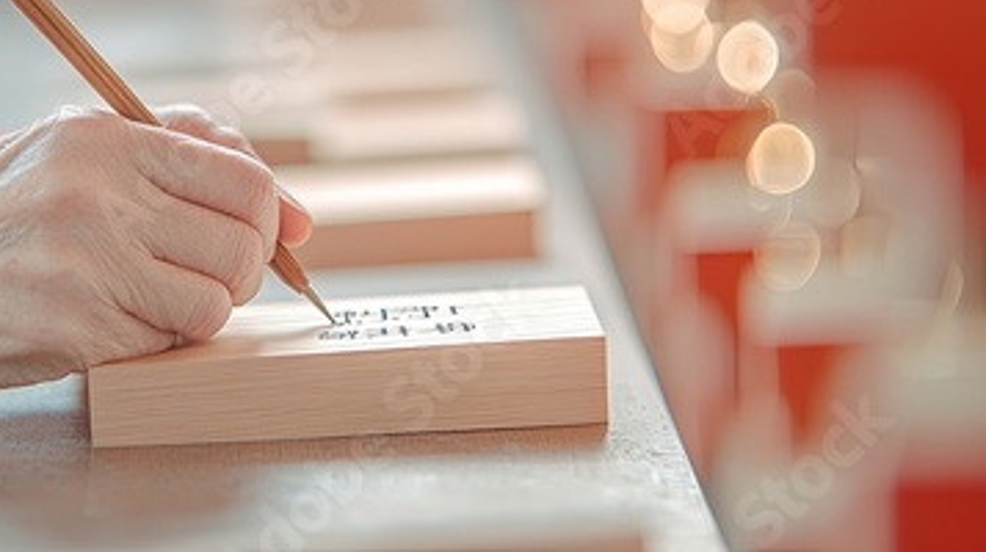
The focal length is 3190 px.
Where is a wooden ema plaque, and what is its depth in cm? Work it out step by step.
Position in the image: (363, 371)
Edge pixels: (87, 398), (606, 349)
Size in pixels = √((606 - 87)² + (398 - 349)²) = 521 px
True size ≈ 15.4 cm
Depth = focal length · true size / size in pixels = 3190 · 15.4 / 521 = 94.3 cm
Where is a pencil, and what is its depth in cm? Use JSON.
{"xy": [106, 81], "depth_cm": 97.0}
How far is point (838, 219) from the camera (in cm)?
143.0
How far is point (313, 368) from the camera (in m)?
0.945
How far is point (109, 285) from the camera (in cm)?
94.0
